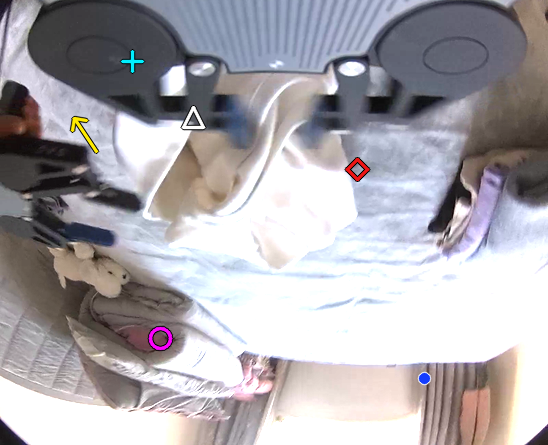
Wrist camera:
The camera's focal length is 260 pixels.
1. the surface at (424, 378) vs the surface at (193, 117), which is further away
surface at (424, 378)
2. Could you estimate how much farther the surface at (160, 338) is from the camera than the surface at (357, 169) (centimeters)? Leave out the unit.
37.2
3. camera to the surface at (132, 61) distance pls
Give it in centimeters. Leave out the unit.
5.2
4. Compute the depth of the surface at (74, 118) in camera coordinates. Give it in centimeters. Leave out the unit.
24.9
